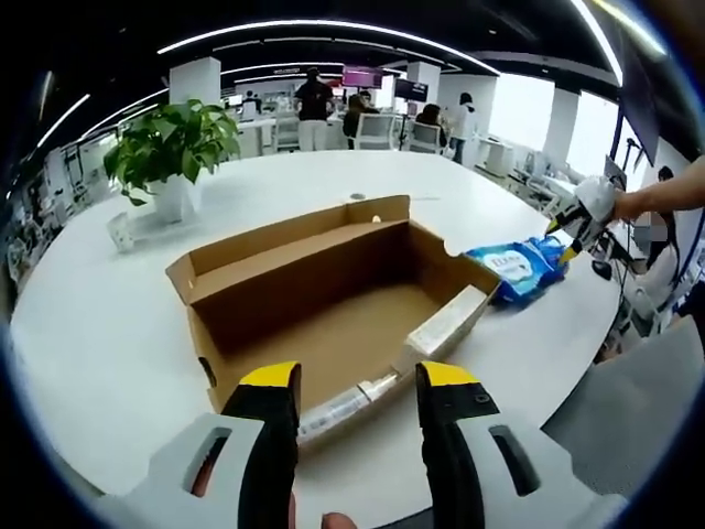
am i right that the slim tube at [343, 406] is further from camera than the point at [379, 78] No
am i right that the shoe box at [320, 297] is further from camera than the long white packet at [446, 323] Yes
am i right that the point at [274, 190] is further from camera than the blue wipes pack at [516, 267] Yes
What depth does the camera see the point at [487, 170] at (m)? 3.894 metres
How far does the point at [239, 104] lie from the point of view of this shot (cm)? 424.4 centimetres
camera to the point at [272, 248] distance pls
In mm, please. 357 millimetres
